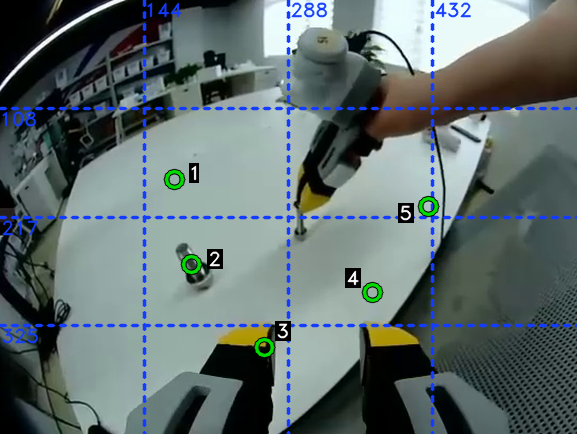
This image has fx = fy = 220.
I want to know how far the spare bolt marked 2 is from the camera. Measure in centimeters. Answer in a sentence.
Its depth is about 25 cm.
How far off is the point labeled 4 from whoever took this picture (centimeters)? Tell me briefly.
Around 26 cm.
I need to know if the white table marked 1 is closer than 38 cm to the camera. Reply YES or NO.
NO
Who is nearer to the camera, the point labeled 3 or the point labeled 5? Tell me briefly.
the point labeled 3
